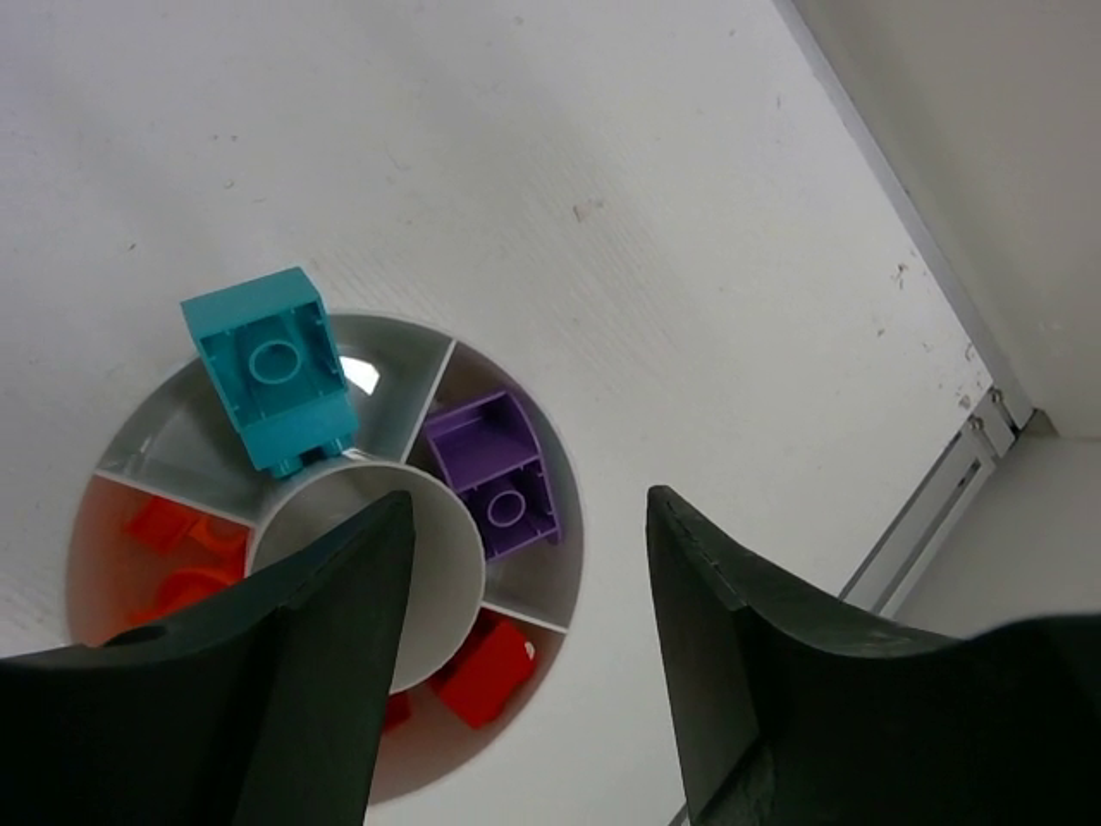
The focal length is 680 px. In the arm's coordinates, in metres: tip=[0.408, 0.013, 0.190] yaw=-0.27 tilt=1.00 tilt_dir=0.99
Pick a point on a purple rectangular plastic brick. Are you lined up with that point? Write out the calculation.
Purple rectangular plastic brick: at (484, 443)
Where the gripper would land if lowered vertically: (469, 495)
Offset right in the picture ≈ 0.015 m
Offset up in the picture ≈ 0.014 m
Picture right, in the arm's axes = (cos(yaw), sin(yaw)) = (cos(-0.27), sin(-0.27)) = (0.964, -0.267)
Picture up, in the arm's axes = (-sin(yaw), cos(yaw)) = (0.267, 0.964)
Move = offset right × picture right + offset up × picture up = 0.015 × (0.964, -0.267) + 0.014 × (0.267, 0.964) = (0.018, 0.009) m
Goal = tip + move = (0.408, 0.013) + (0.018, 0.009) = (0.426, 0.022) m
Distance to move = √(0.018² + 0.009²) = 0.02012 m
Lined up (within 0.02 m)? 0.02012 ≥ 0.02, so no
